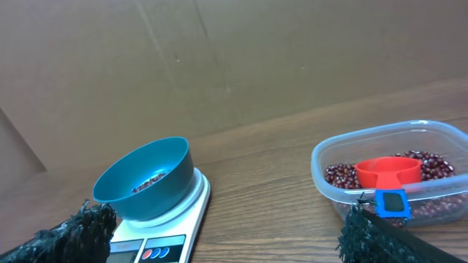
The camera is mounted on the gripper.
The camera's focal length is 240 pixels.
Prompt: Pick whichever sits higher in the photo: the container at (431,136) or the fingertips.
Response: In the photo, the container at (431,136) appears higher than the fingertips.

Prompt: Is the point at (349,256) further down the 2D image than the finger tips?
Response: Yep.

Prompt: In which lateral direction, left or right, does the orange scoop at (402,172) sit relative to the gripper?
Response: Confirmed: right.

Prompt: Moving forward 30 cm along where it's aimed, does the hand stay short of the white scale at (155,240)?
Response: Nope.

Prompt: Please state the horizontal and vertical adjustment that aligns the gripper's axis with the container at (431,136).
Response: The in-plane displacement from the gripper axis to the container at (431,136) amounts to 23.8 cm right and 5.2 cm down.

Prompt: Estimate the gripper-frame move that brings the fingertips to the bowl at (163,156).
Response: The fingertips will meet the bowl at (163,156) after a gripper-frame move of 13.7 cm left, 17.0 cm down and 33.1 cm forward.

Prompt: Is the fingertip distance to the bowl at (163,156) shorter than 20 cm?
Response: Nope.

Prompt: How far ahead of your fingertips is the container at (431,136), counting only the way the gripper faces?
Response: It's 18.4 cm.

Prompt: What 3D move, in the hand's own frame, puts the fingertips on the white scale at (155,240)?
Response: The fingertips will meet the white scale at (155,240) after a gripper-frame move of 11.3 cm left, 21.7 cm down and 17.3 cm forward.

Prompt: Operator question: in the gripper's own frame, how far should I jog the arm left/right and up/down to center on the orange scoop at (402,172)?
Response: The gripper should go 17.3 cm right and 6.8 cm down.

